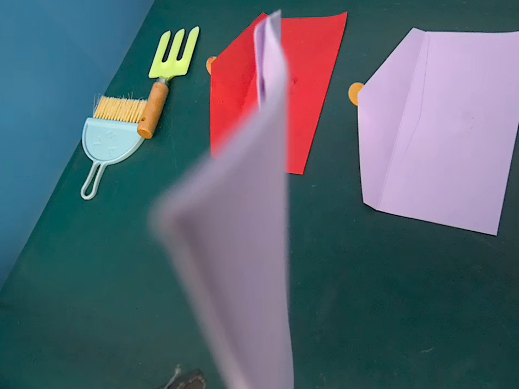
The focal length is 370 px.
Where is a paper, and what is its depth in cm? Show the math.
Location: (441, 103)
Endpoints: (417, 218), (453, 32)
Span in pixels = √((453 − 417)² + (218 − 32)²) = 189 px
Actual span ≈ 21.8 cm
Distance = focal length × actual span / span in pixels = 370 × 21.8 / 189 = 42.7 cm
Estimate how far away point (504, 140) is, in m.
0.37
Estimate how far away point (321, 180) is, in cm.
42.9
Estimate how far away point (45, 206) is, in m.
0.60
